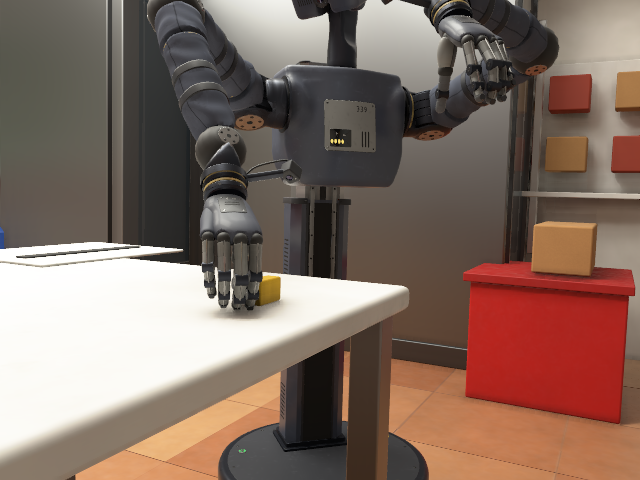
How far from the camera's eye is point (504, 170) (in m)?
3.045

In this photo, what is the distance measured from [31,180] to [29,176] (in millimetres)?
31

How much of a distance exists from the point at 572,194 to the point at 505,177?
1.999ft

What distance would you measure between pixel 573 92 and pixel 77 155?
2.940 meters

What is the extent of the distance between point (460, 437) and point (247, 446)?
1.069m

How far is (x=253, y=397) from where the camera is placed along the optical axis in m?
2.672

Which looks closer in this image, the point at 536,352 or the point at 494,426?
the point at 494,426

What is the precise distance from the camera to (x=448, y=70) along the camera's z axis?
88.5cm

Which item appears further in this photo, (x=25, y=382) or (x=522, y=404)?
(x=522, y=404)

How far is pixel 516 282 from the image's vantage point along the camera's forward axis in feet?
8.520

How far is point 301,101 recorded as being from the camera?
1.292m

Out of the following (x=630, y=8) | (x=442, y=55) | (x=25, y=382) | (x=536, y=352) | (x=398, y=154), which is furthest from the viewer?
(x=630, y=8)

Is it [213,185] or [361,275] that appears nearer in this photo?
[213,185]

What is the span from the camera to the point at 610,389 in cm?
246.9

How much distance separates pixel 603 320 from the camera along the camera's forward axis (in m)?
2.466

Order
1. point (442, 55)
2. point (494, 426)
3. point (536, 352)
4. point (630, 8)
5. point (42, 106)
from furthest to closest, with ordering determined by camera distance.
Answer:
point (42, 106) → point (630, 8) → point (536, 352) → point (494, 426) → point (442, 55)

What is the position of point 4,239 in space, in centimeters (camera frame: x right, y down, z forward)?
(-209.6, -0.3, 390.4)

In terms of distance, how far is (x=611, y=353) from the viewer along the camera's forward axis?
2460 millimetres

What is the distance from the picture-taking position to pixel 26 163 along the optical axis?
12.347ft

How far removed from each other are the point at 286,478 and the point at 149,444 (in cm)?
95.8

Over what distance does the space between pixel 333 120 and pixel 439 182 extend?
1.989 m

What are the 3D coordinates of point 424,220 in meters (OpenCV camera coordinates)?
(0.578, -0.108, 3.252)

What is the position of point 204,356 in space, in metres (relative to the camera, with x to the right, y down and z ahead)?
(-0.106, 0.106, 0.537)
